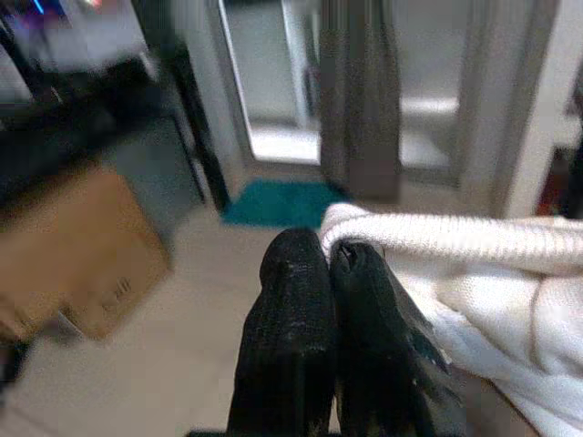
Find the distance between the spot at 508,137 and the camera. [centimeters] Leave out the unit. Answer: 93.6
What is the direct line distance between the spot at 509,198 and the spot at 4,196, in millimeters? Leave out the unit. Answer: 1289
